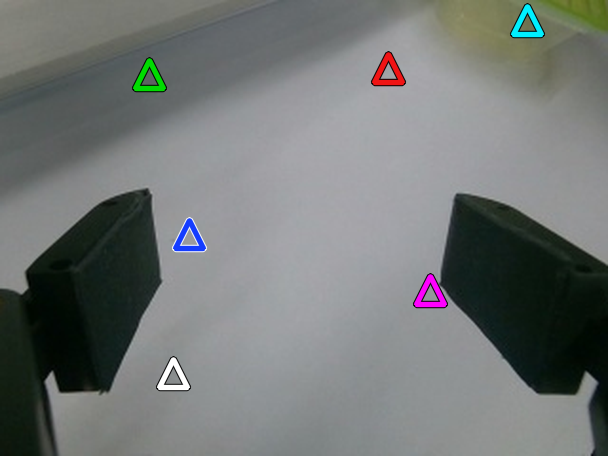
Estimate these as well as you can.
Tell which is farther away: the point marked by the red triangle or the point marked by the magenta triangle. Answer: The point marked by the red triangle, by depth.
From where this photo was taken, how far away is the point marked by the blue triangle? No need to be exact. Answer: About 18 cm from the camera.
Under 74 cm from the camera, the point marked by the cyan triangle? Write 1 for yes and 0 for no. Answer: 1
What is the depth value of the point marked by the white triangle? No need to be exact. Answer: About 16 cm from the camera.
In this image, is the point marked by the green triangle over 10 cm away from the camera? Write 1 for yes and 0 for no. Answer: 1
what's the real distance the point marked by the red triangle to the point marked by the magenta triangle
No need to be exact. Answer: About 14 cm.
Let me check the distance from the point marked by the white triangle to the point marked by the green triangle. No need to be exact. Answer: Estimated: 15 cm.
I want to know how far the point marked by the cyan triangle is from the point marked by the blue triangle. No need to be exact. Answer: They're about 33 cm apart.
